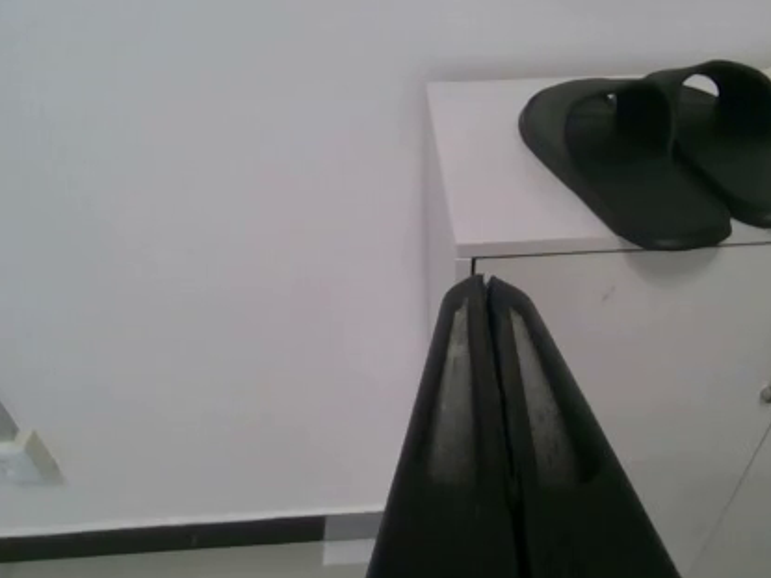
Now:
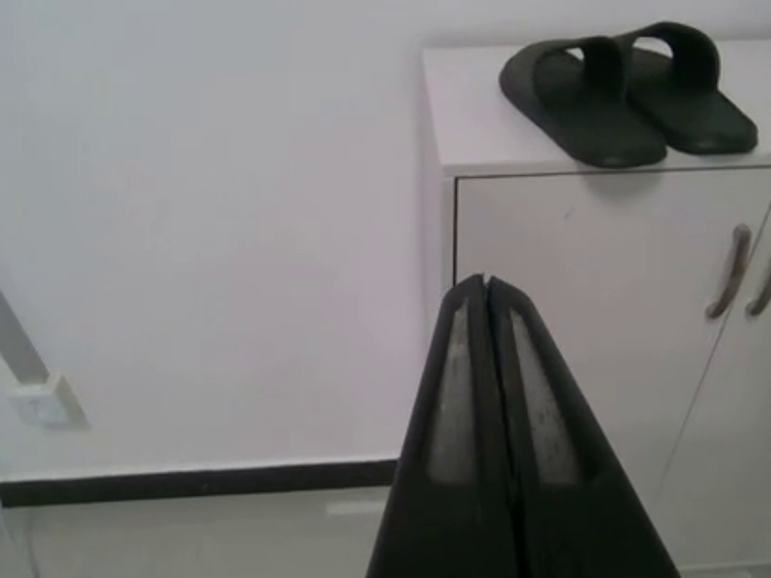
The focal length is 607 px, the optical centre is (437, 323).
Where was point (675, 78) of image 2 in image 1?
[722, 121]
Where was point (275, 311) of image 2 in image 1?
[265, 363]
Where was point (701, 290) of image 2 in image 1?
[757, 373]
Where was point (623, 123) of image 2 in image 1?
[673, 186]
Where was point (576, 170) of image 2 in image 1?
[619, 247]
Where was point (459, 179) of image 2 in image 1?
[477, 259]
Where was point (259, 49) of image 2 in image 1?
[241, 82]
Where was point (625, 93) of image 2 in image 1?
[671, 147]
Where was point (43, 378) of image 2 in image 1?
[12, 434]
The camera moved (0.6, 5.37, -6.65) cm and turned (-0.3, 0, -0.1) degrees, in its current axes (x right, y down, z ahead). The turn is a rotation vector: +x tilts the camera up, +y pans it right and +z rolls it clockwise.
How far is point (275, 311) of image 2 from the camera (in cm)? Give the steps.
In image 1: (265, 363)
Lens distortion: small
Without the rotation = (265, 363) rotated by (0.3, 0, 0.1) degrees = (265, 360)
Parallax in y = 360 − 311 = 49 px
Pixels from centre = 360 − 323 = 37 px
Depth = (focal length × move down − pixels from centre × move ahead) / parallax = (607 × 5.37 − 37 × (-6.65)) / 49 = (3259.59 − (-246.05)) / 49 = 3505.64 / 49 = 71.5 cm
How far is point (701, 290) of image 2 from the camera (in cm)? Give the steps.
In image 1: (757, 373)
Lens distortion: small
Without the rotation = (757, 373) rotated by (0.3, 0, 0.1) degrees = (757, 370)
Parallax in y = 370 − 290 = 80 px
Pixels from centre = 370 − 323 = 47 px
Depth = (focal length × move down − pixels from centre × move ahead) / parallax = (607 × 5.37 − 47 × (-6.65)) / 80 = (3259.59 − (-312.55)) / 80 = 3572.14 / 80 = 44.7 cm
